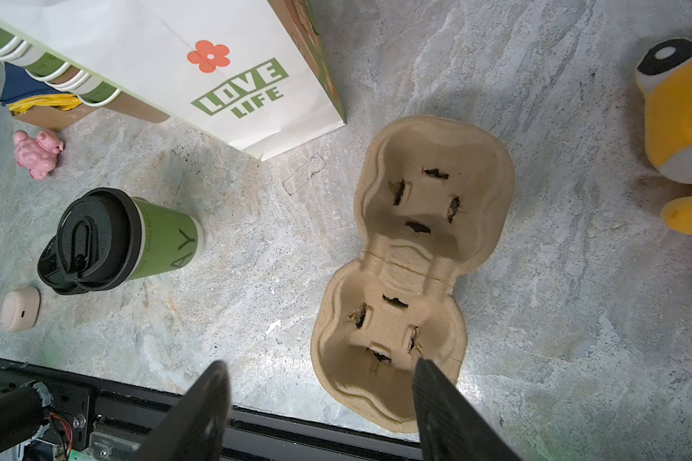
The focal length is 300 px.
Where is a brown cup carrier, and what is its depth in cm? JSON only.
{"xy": [434, 194], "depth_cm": 25.5}
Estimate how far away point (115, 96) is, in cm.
31.1
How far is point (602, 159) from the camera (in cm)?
25.1
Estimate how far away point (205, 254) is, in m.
0.363
